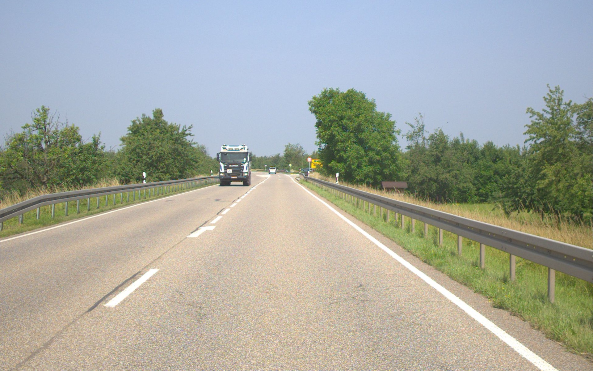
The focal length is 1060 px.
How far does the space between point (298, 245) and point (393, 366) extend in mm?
12459

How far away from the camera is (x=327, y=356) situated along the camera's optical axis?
860 cm

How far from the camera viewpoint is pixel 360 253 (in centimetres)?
1894

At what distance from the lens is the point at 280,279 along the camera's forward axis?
47.1ft

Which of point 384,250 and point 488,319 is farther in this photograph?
point 384,250

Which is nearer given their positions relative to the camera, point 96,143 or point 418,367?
point 418,367

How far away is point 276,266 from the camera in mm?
16290

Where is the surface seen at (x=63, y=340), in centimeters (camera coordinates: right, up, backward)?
(-200, -136, -914)

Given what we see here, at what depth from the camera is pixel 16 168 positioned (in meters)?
51.9

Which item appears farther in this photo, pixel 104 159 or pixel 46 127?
pixel 104 159

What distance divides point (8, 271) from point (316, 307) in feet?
19.0

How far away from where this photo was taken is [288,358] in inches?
333

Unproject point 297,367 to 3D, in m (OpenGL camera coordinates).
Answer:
(0.02, -1.40, -8.01)

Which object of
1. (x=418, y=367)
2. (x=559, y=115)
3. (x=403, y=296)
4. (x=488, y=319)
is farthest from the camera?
(x=559, y=115)

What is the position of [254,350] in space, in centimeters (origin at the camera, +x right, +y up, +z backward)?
(-33, -139, -878)

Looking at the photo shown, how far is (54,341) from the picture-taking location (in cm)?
909

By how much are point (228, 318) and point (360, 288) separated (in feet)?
11.0

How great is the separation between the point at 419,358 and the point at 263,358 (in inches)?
49.0

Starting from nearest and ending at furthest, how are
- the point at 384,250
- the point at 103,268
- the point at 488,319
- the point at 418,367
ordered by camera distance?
the point at 418,367, the point at 488,319, the point at 103,268, the point at 384,250

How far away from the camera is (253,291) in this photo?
13.0m

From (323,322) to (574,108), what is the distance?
209 ft

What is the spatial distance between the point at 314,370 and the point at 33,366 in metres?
2.12

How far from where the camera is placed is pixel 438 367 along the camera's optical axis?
8116 mm
